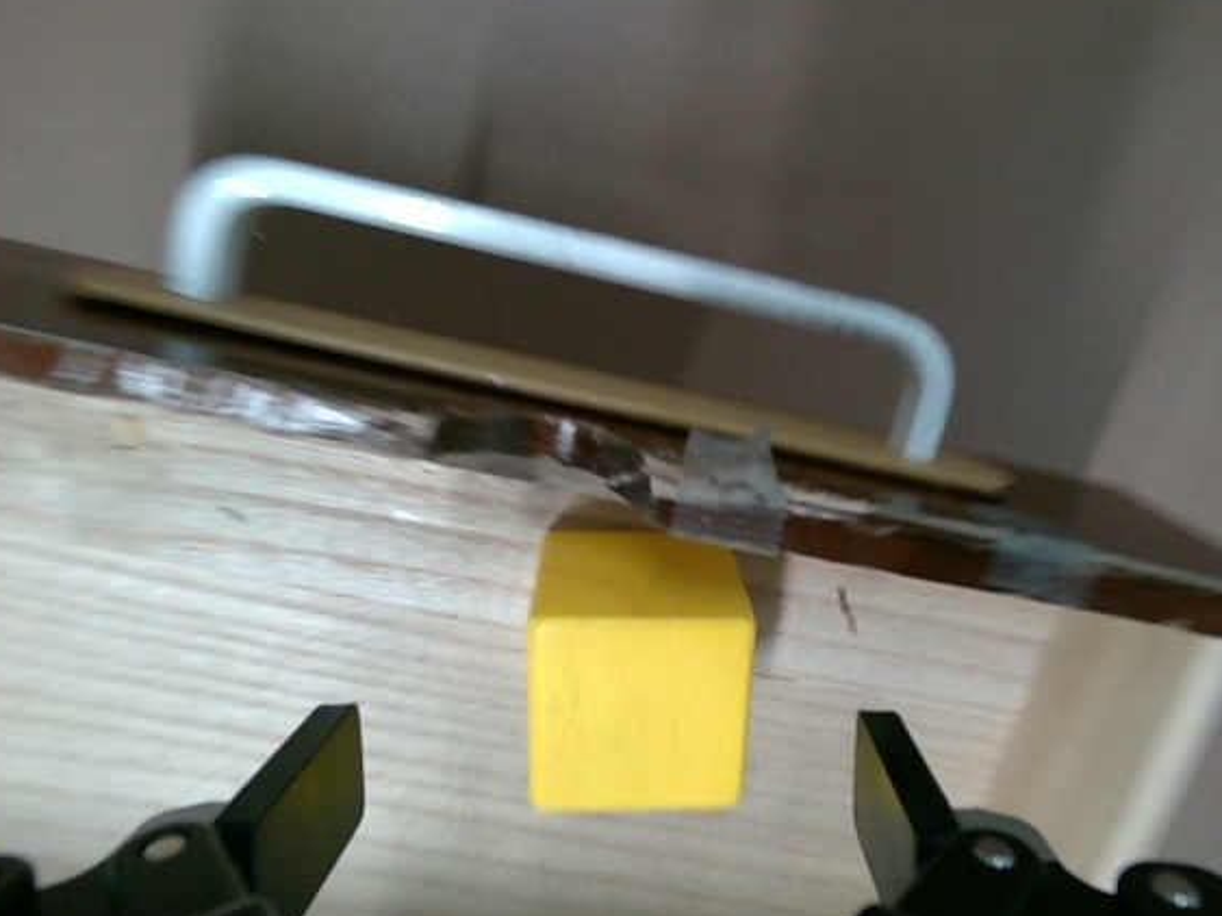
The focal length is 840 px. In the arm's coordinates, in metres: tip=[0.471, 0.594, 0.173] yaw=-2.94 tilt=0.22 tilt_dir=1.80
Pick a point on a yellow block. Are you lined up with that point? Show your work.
Yellow block: at (639, 678)
Going straight down, the gripper lands at: (620, 674)
Offset right in the picture: about 0.004 m
Offset up in the picture: about -0.001 m
Picture right, in the arm's axes = (cos(yaw), sin(yaw)) = (cos(-2.94), sin(-2.94)) = (-0.980, -0.200)
Picture up, in the arm's axes = (-sin(yaw), cos(yaw)) = (0.200, -0.980)
Move = offset right * picture right + offset up * picture up = 0.004 * (-0.980, -0.200) + (-0.001) * (0.200, -0.980) = (-0.004, 0.000) m
New position = tip + move = (0.471, 0.594) + (-0.004, 0.000) = (0.467, 0.594) m
Distance to move = sqrt((-0.004)^2 + 0.000^2) = 0.004 m
Lined up (within 0.02 m)? 0.004 < 0.02, so yes
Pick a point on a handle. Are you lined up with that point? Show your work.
Handle: at (220, 196)
Going straight down, the gripper lands at: (620, 674)
Offset right in the picture: about -0.079 m
Offset up in the picture: about 0.100 m
Picture right, in the arm's axes = (cos(yaw), sin(yaw)) = (cos(-2.94), sin(-2.94)) = (-0.980, -0.200)
Picture up, in the arm's axes = (-sin(yaw), cos(yaw)) = (0.200, -0.980)
Move = offset right * picture right + offset up * picture up = -0.079 * (-0.980, -0.200) + 0.100 * (0.200, -0.980) = (0.097, -0.082) m
New position = tip + move = (0.471, 0.594) + (0.097, -0.082) = (0.568, 0.512) m
Distance to move = sqrt(0.097^2 + (-0.082)^2) = 0.127 m
Lined up (within 0.02 m)? 0.127 >= 0.02, so no
